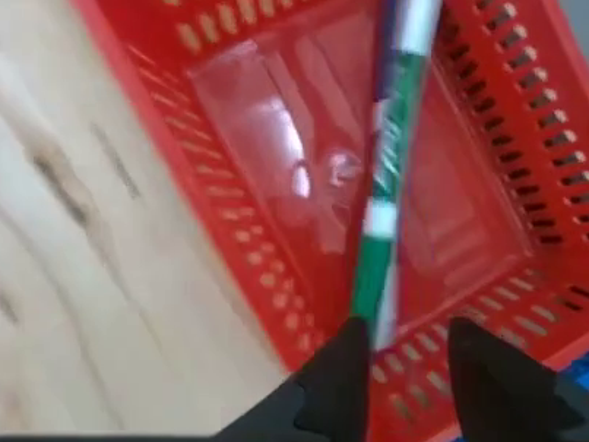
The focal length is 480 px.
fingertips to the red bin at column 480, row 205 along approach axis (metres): 0.088
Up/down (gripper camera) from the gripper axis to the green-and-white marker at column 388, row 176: up
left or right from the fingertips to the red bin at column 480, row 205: right
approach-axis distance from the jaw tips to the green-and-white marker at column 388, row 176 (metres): 0.063
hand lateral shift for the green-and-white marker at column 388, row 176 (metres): 0.002 to the left
